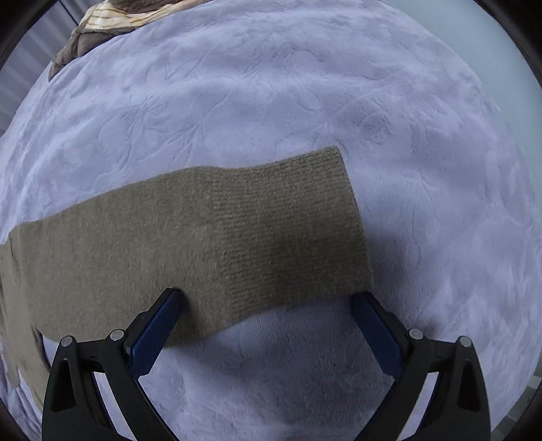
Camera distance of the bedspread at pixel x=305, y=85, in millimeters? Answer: 92 mm.
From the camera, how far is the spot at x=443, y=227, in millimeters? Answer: 79 mm.
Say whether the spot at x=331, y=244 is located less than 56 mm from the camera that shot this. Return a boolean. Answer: False
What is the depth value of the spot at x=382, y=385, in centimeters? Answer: 7.7 cm.
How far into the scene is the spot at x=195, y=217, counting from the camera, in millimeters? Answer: 100 mm.
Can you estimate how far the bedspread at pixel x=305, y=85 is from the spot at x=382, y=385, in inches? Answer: 6.7 in.
